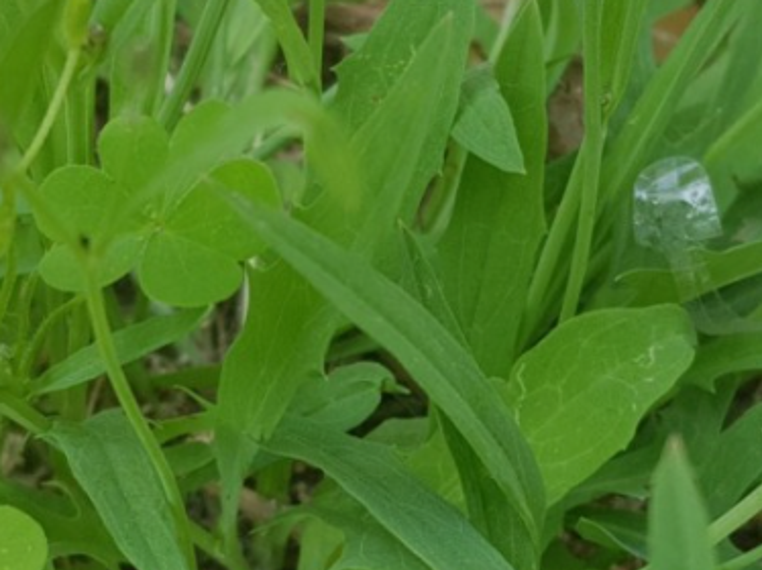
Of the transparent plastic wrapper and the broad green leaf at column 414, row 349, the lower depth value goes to the broad green leaf.
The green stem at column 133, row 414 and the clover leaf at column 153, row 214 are 3 centimeters apart.
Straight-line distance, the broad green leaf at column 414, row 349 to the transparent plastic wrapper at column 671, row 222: 10 centimeters.
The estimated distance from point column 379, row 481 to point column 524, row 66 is 8 centimeters.
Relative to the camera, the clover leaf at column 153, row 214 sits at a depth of 36 centimeters.
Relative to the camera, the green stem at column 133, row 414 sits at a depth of 35 centimeters.
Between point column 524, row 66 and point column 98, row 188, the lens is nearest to point column 98, row 188.
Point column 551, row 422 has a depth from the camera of 39 centimeters.
